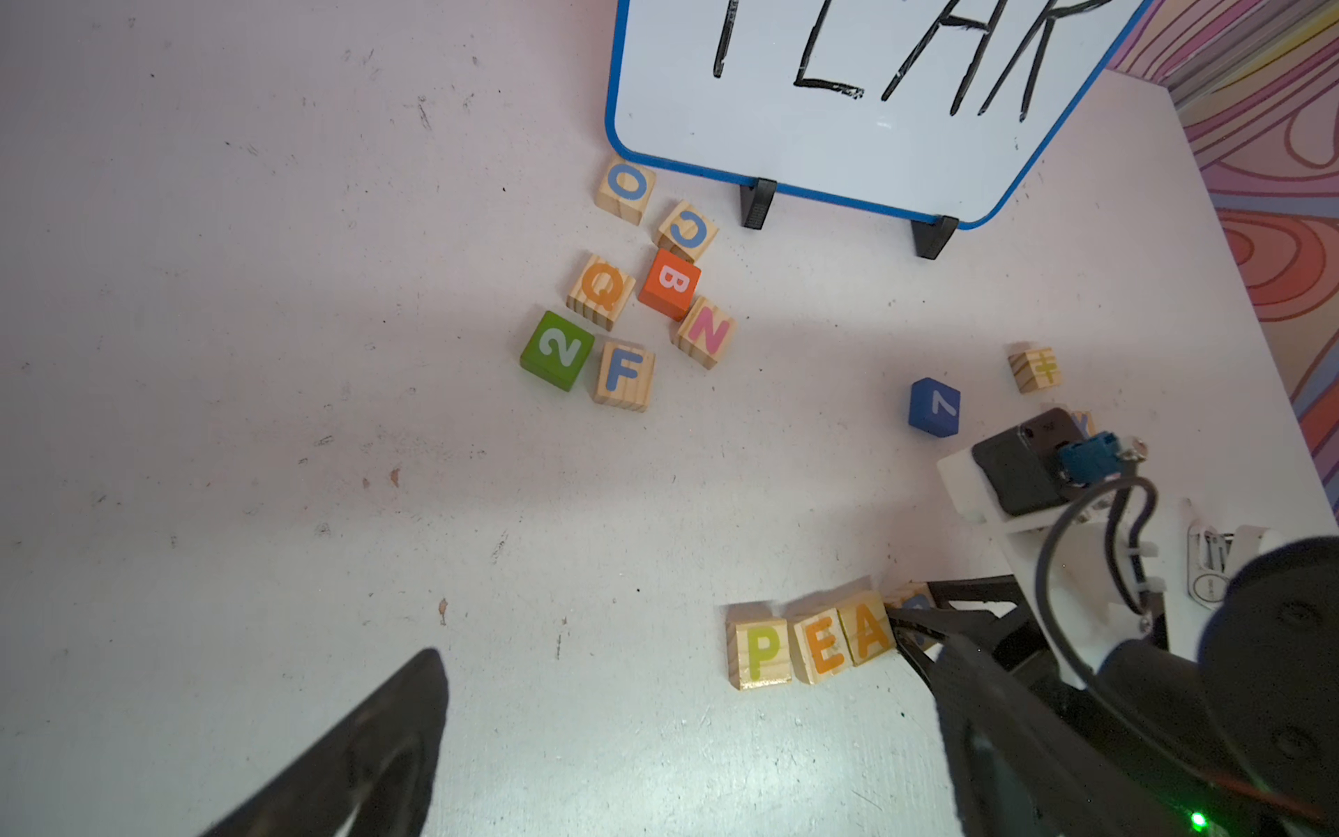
- A point one quarter of the way from the plain blue cube located at (x=936, y=402) toward the block located at (x=560, y=344) lies on which side of the plain blue cube located at (x=936, y=402), left or right? Return JSON.
- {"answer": "left"}
- Which is nearer the left edge of the frame, the block located at (x=560, y=344) or the plain blue cube located at (x=936, y=402)? Return JSON.
- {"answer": "the block"}
